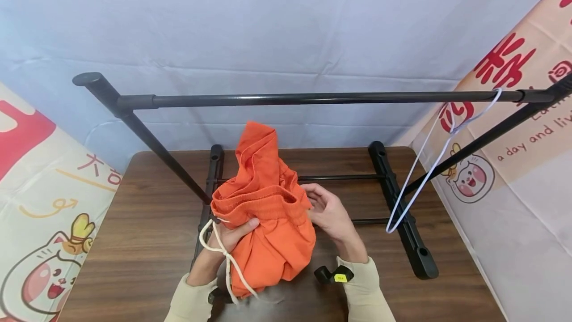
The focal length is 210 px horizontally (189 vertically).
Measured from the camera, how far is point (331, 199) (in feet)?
1.328

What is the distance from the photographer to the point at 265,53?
42.9 centimetres

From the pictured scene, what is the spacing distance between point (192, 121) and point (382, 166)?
0.608 m

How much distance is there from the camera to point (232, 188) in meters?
0.316

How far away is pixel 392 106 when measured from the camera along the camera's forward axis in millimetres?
585

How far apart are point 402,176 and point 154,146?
0.722 meters

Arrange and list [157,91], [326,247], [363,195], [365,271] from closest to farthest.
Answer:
[365,271] → [157,91] → [326,247] → [363,195]

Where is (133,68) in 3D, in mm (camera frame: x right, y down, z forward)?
(-314, -218, 456)

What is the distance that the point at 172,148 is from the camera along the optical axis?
2.551 feet

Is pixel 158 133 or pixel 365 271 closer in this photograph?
pixel 365 271

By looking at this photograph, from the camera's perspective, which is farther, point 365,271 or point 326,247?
point 326,247

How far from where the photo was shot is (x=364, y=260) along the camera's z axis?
384 mm

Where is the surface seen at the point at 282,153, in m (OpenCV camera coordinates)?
(0.005, -0.029, 0.769)

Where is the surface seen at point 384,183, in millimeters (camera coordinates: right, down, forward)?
(325, 79, 666)

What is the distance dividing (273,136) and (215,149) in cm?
43.5

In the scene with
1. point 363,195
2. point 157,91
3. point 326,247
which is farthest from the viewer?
point 363,195

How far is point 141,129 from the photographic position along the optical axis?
1.059ft

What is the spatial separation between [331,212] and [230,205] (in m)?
0.183

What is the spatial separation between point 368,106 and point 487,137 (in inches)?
10.69

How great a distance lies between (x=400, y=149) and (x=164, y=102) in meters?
0.768

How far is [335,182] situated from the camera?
28.22 inches

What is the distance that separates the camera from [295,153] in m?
0.767
